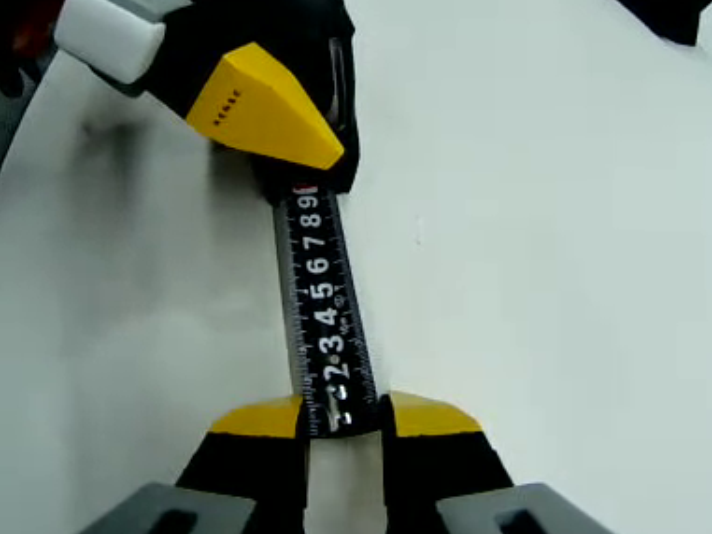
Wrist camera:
Pixel [522, 161] is how far from the camera? Use a full sentence.

The z-distance from the camera to pixel [522, 161] is 18.2 cm.

Which is closer to the camera if you compare pixel [499, 172] and pixel [471, 361]? Use a full sentence.

Comparing pixel [499, 172] and pixel [471, 361], the smaller distance from the camera belongs to pixel [471, 361].

Could you estimate how far pixel [647, 86] is from the camera? Use a full sentence.

In camera coordinates, pixel [647, 86] has a depth of 22.0 cm.

How far does the camera sit from pixel [45, 148]? Use a full sentence.

Along the camera's viewing axis, pixel [45, 148] is 18.4 cm out.

distance camera pixel [301, 94]
Use a full sentence.

The camera sees pixel [301, 94] at a depth of 11.9 cm.

What depth does the camera see pixel [445, 56] at? Use a full sentence.

In this image, the depth of pixel [445, 56] is roughly 21.7 cm.

Using depth, how far is pixel [445, 56] from pixel [45, 148]? Use a full sentence.

In the real scene, pixel [445, 56] and pixel [45, 148] are separated by 26.1 cm, point to point.

